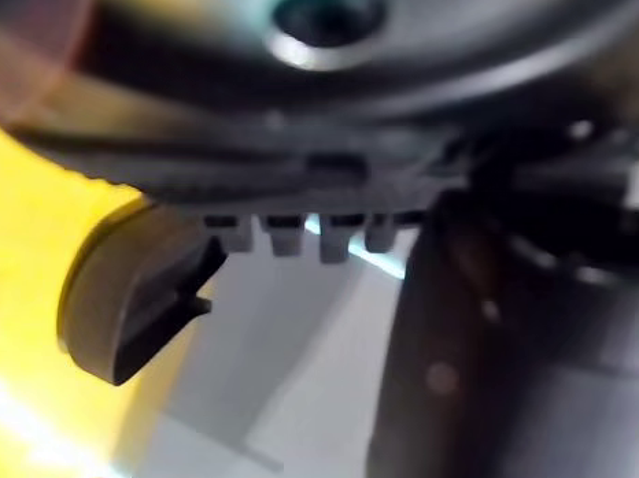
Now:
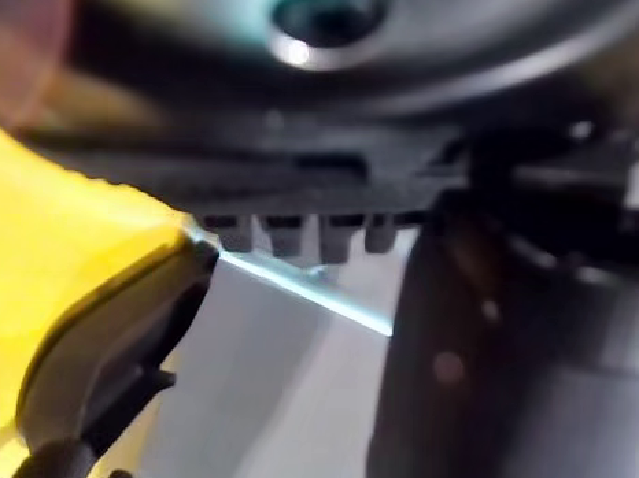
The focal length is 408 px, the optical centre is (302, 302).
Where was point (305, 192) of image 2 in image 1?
on the gripper
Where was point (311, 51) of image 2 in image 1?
moved
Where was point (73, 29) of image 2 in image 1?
on the gripper
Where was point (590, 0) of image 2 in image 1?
on the gripper
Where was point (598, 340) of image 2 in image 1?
on the gripper
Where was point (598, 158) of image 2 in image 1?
on the gripper
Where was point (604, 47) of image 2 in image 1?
on the gripper
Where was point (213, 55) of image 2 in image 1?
on the gripper
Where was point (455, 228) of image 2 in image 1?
on the gripper
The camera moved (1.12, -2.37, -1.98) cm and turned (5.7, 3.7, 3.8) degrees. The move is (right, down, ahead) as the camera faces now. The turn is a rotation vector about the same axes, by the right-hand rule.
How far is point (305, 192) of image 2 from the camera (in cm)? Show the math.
In image 1: it moves with the camera, so can't triangulate
Depth by eye: about 7.2 cm
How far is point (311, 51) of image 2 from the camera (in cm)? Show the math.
In image 1: it moved, so can't triangulate
Depth by eye: about 5.1 cm
